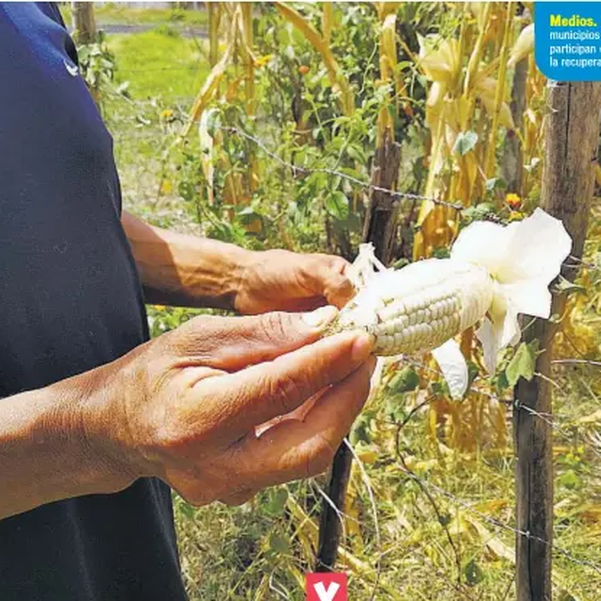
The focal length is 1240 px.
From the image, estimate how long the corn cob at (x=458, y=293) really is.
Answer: ~16 centimeters
